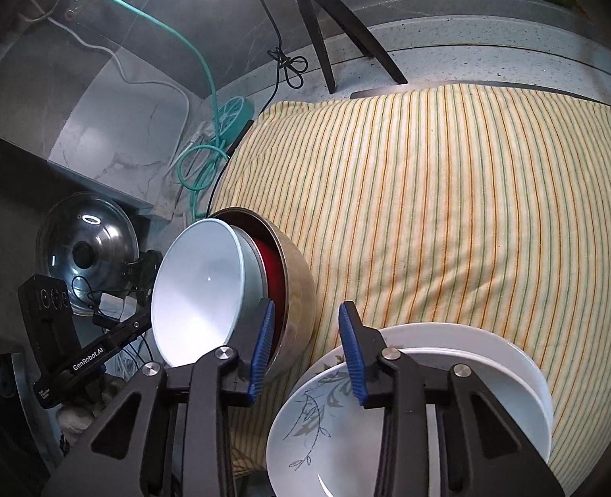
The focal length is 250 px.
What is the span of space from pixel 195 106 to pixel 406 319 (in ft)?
1.972

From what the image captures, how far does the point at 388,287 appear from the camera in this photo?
0.521ft

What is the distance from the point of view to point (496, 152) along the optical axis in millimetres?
131

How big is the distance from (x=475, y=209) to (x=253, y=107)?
0.415m

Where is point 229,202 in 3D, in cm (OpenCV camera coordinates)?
(-9.5, -5.7, 29.0)

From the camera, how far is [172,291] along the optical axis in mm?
172

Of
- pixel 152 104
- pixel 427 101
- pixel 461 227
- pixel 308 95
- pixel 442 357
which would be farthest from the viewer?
pixel 152 104

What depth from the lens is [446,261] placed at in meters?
0.140

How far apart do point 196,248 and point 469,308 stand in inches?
7.65

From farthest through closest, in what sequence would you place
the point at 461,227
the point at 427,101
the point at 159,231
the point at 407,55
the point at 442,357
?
the point at 159,231 > the point at 407,55 > the point at 427,101 > the point at 461,227 > the point at 442,357

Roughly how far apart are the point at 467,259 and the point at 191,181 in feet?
1.633

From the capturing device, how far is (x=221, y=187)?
306 mm

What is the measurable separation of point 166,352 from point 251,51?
1.529ft

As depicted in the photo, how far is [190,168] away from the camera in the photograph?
0.481m

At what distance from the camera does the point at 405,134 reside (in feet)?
0.595

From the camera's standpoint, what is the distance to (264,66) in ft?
1.153

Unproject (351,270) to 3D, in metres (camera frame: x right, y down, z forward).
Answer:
(0.034, 0.016, 0.178)

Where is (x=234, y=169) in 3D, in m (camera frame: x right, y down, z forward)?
(-0.094, -0.104, 0.302)

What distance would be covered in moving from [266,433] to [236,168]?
311mm

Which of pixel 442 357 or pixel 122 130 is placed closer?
pixel 442 357

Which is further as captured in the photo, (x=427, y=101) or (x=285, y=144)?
(x=285, y=144)

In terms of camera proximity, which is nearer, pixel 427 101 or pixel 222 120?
pixel 427 101

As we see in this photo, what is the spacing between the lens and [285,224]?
0.753ft
